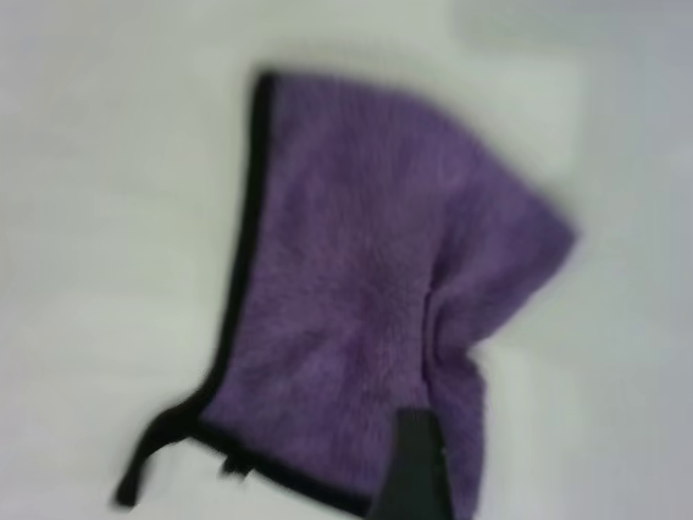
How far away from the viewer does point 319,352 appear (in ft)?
0.81

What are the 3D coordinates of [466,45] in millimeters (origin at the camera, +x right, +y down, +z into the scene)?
(35, -63, 221)

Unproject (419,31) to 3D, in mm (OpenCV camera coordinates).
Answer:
(21, -68, 220)

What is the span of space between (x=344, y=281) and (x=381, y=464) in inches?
2.62

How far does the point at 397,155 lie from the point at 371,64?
0.03 m

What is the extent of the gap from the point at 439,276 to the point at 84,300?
0.413 ft

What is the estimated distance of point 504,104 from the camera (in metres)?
0.23

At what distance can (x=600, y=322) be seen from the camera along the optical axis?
250 millimetres

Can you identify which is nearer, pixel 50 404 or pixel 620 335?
pixel 620 335

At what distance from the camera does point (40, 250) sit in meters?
0.26

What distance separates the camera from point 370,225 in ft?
0.76

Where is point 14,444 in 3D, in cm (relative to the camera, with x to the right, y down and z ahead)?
(-12.8, 7.1, 28.5)

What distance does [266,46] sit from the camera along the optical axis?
0.23 metres

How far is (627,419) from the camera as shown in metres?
0.26

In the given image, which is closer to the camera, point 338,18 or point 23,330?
point 338,18

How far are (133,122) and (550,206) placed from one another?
13.6 cm

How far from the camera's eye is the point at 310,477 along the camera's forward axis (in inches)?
10.43

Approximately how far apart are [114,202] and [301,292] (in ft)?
0.23

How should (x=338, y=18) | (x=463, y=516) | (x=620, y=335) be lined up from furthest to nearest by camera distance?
(x=463, y=516) > (x=620, y=335) > (x=338, y=18)

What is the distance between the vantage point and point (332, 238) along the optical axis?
235 millimetres

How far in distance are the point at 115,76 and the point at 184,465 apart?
14.5 centimetres

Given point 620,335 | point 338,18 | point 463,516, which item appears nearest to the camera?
point 338,18
